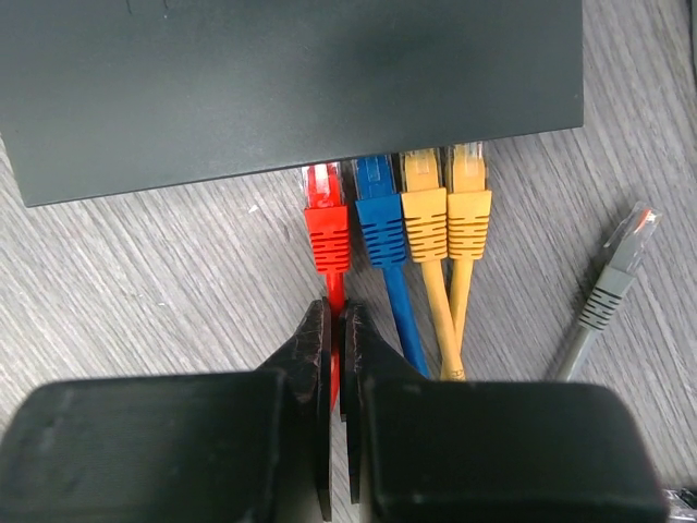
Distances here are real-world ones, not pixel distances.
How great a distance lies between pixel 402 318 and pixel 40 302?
133mm

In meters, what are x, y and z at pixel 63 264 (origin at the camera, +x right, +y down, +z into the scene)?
(-0.103, 0.001, 0.152)

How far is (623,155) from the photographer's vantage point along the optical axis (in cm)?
13.7

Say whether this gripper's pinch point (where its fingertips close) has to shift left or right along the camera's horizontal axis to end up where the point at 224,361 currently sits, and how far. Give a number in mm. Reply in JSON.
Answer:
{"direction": "left", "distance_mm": 44}

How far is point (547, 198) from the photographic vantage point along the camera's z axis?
14.1cm

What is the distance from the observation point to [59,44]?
11.0 cm

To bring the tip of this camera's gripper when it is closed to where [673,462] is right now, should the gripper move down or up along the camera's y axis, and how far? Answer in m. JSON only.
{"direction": "down", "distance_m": 0.061}

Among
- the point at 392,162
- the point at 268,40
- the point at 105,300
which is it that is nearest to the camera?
the point at 268,40

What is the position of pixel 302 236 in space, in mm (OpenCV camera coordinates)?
(-16, -8, 147)

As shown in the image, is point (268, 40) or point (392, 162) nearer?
point (268, 40)

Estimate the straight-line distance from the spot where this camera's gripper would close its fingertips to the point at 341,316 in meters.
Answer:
0.02

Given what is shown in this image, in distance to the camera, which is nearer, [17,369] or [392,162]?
[392,162]

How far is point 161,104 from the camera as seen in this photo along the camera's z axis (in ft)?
0.37

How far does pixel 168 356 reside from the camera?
160 millimetres

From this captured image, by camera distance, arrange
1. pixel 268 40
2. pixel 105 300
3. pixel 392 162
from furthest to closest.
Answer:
1. pixel 105 300
2. pixel 392 162
3. pixel 268 40

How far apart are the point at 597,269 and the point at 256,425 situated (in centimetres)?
14.6

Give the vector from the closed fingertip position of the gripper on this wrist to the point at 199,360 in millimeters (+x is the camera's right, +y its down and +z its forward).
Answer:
(-54, 19, 11)

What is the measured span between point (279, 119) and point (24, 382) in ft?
0.48

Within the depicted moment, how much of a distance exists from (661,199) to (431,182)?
81 millimetres

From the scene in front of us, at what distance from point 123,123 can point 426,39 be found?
8.4cm

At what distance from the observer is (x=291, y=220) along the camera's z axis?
0.15 meters

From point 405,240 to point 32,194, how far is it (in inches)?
4.45

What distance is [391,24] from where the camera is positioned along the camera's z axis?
106 mm

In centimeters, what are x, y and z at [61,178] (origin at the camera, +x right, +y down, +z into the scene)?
(-8.2, -2.4, 12.0)

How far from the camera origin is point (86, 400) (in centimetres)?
3.3

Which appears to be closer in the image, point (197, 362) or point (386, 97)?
point (386, 97)

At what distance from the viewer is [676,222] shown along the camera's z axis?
14.2 centimetres
